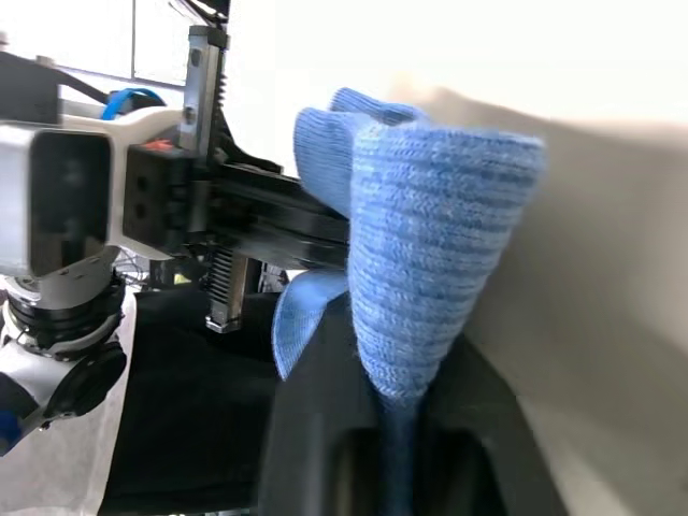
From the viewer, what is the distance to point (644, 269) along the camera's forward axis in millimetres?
77

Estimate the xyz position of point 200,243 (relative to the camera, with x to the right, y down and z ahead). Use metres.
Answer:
(-0.055, -0.004, 0.160)

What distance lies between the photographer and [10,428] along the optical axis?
0.25m

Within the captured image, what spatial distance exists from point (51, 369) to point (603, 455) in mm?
316

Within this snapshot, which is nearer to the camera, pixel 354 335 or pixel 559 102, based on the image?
pixel 354 335

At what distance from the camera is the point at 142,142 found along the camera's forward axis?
153 mm

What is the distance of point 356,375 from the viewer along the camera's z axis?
0.06 metres

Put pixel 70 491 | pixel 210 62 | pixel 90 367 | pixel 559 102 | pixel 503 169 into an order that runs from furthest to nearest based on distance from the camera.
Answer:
1. pixel 70 491
2. pixel 90 367
3. pixel 210 62
4. pixel 559 102
5. pixel 503 169

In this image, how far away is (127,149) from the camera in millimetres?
144

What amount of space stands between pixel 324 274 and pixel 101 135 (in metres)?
0.08

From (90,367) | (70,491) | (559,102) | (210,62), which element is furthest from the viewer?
(70,491)

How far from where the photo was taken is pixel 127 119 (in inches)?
6.14

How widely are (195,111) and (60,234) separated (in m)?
0.06

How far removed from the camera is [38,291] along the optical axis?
255 millimetres

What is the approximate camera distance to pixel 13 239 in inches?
4.46

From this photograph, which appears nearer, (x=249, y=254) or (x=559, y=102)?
(x=559, y=102)

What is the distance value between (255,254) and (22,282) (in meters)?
0.18

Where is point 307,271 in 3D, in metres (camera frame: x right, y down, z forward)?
(-0.013, 0.006, 0.147)

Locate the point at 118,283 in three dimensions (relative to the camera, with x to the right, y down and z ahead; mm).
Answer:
(-166, 21, 306)

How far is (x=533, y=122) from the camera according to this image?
0.323 ft

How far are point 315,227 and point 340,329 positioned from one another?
2.97 inches

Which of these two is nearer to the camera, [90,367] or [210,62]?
[210,62]

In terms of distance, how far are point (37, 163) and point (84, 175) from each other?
0.69 inches
